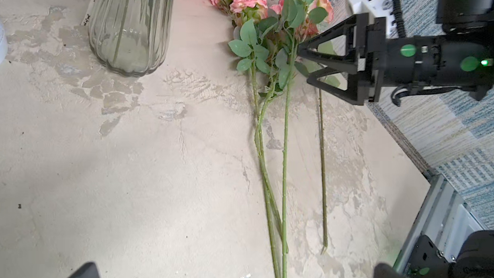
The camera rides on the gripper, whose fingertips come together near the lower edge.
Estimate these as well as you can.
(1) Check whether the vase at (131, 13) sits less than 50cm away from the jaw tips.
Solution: yep
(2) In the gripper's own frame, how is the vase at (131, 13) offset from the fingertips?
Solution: 12.0cm left, 5.5cm up, 26.2cm forward
